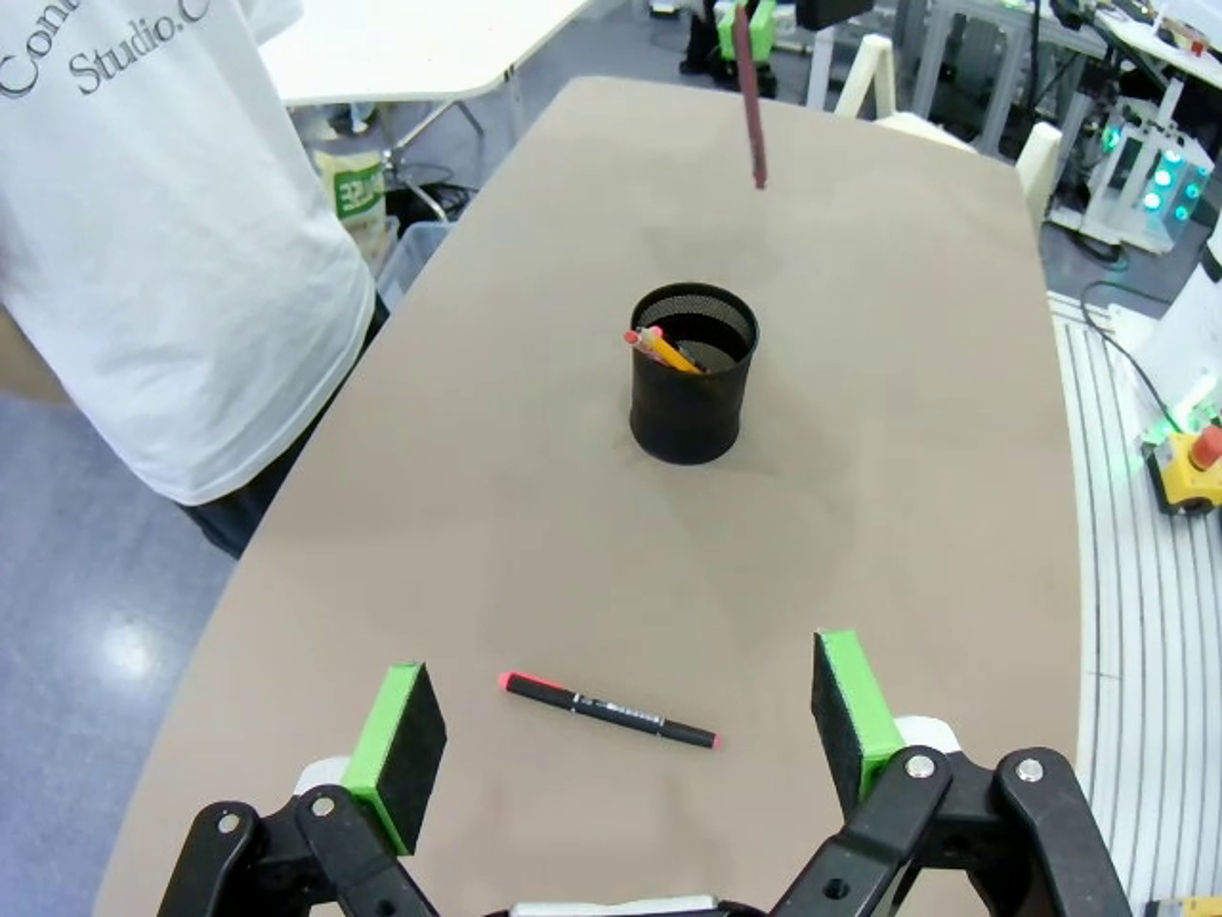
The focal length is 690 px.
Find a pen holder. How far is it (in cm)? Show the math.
Location: (684, 411)
Edge pixels: (694, 283), (694, 463)
Apparent size = 463 - 283 = 180 px
True size: about 12.6 cm
Distance = focal length * true size / apparent size = 690 * 12.6 / 180 = 48.3 cm
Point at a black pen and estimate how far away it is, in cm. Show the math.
Location: (516, 682)
Edge pixels: (502, 678), (719, 745)
Apparent size = sqrt((719 - 502)^2 + (745 - 678)^2) = 227 px
True size: about 13.6 cm
Distance = focal length * true size / apparent size = 690 * 13.6 / 227 = 41.3 cm
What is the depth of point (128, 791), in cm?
120.4
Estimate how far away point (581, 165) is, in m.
0.709
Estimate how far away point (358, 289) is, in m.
0.688
